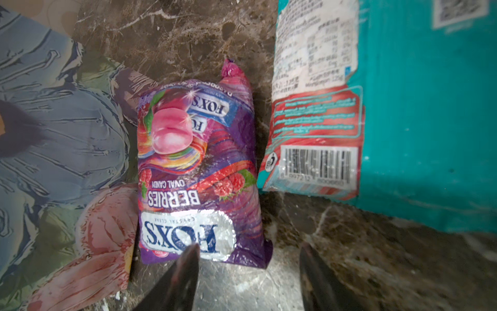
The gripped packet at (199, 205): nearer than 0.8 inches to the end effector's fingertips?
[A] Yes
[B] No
B
